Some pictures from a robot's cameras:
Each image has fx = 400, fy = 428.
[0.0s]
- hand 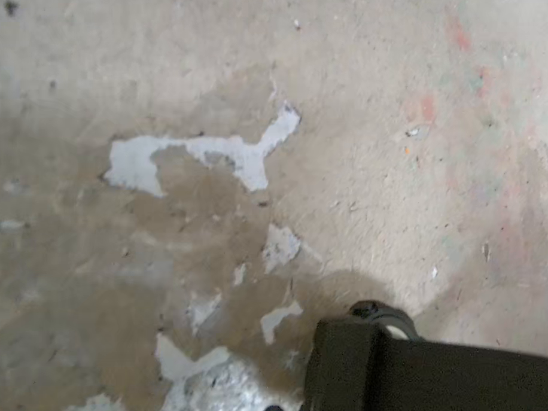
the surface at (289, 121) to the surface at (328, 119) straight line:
1.6 cm
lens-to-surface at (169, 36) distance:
13.6 cm
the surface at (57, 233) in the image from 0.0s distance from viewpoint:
12.2 cm
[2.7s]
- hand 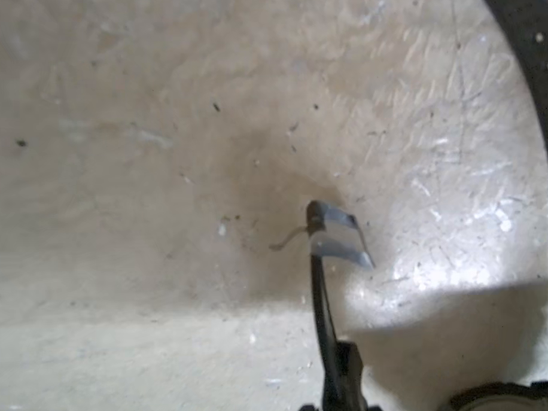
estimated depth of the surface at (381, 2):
9.2 cm
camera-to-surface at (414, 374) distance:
12.5 cm
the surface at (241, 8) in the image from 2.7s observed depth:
9.6 cm
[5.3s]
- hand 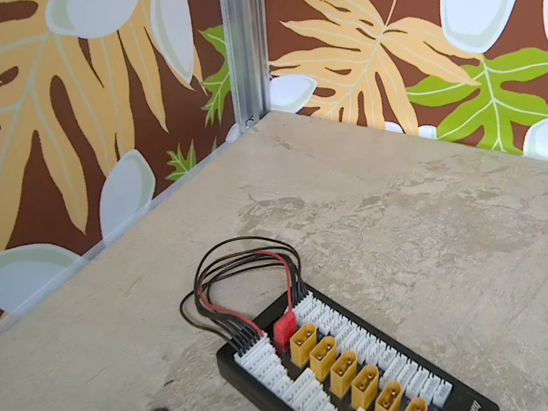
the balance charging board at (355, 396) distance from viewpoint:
19.7 cm
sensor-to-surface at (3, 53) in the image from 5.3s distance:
31.3 cm
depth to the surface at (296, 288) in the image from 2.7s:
11.8 cm
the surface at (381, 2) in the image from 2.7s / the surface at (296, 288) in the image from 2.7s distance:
7.4 cm
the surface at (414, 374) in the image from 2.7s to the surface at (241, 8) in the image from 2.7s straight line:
11.1 cm
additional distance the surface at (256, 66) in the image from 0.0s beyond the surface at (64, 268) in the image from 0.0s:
2.4 cm
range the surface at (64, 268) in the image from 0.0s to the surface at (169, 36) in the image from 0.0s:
6.9 cm
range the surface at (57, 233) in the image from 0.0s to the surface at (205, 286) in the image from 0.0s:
4.0 cm
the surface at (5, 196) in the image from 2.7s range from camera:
11.7 cm
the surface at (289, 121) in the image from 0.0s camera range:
14.9 cm
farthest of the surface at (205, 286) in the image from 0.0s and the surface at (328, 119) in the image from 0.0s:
The surface at (328, 119) in the image from 0.0s
